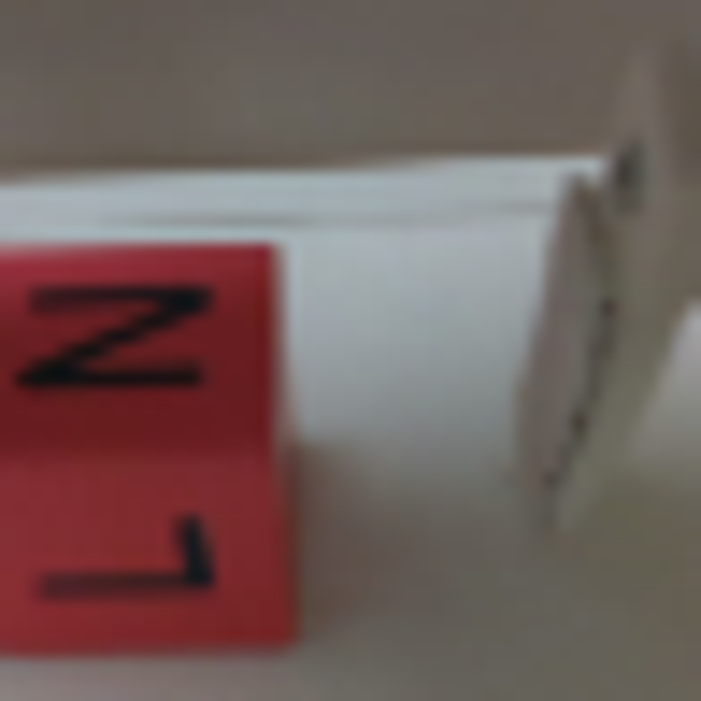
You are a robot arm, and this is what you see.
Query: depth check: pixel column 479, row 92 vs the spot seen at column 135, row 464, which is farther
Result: I think pixel column 479, row 92.
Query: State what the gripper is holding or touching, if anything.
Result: Nothing that can be seen
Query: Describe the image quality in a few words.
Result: Very blurry and low resolution, with dim lighting.
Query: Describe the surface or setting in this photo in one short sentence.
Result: A plain, pale whitish-grey surface with a brownish-grey area beyond its edge.
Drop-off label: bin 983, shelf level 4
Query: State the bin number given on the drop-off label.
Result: Bin 983
